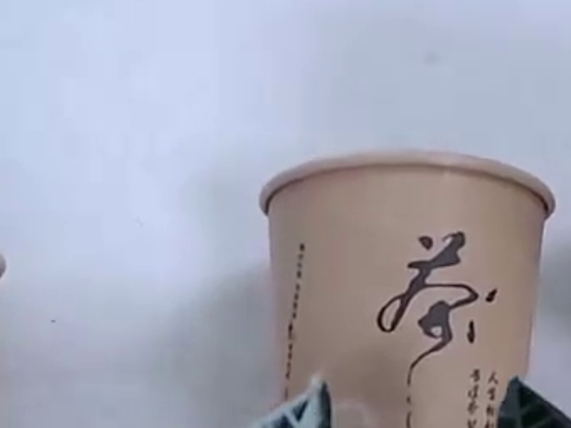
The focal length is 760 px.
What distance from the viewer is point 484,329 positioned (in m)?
0.151

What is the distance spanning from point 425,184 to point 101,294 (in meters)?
0.125

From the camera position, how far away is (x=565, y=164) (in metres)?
0.234

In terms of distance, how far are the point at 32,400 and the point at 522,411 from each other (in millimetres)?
164

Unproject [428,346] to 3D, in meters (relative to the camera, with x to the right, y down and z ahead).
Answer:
(0.028, 0.026, 0.148)

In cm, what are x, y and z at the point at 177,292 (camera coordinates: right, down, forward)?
(-3.3, 2.4, 23.8)

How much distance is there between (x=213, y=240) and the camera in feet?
0.797

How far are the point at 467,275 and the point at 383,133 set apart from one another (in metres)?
0.104

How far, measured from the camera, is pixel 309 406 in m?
0.124

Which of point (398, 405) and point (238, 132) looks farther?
point (238, 132)

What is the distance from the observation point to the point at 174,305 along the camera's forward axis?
236mm

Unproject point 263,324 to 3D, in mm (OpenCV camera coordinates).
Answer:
(-7, 33, 229)

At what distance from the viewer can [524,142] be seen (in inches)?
9.41

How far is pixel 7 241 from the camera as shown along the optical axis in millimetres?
254

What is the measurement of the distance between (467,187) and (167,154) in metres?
0.128

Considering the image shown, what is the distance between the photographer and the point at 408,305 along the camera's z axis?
150 millimetres

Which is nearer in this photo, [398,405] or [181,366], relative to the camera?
[398,405]

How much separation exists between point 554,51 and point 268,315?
0.422 feet

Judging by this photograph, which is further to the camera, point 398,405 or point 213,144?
point 213,144

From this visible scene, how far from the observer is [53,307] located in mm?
243

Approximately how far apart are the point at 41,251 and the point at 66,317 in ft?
0.080
